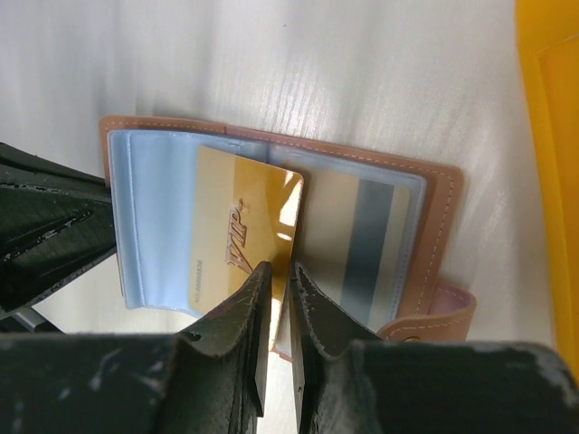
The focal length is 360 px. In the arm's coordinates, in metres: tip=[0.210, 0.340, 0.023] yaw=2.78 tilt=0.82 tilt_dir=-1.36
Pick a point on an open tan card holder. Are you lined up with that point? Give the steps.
Open tan card holder: pixel (434, 194)
Going straight down, the gripper lands at: (294, 260)
Gap right in the picture ≈ 0.057 m
Gap up in the picture ≈ 0.036 m
Picture right, in the arm's axes = (cos(yaw), sin(yaw)) = (cos(2.78), sin(2.78)) = (-0.935, 0.354)
Picture up, in the arm's axes = (-sin(yaw), cos(yaw)) = (-0.354, -0.935)
Move = gap right × picture right + gap up × picture up = 0.057 × (-0.935, 0.354) + 0.036 × (-0.354, -0.935) = (-0.066, -0.013) m
Target = tip + move = (0.210, 0.340) + (-0.066, -0.013) = (0.144, 0.327) m
Distance to move = √((-0.066)² + (-0.013)²) = 0.067 m
Lined up (within 0.02 m)? 0.067 ≥ 0.02, so no
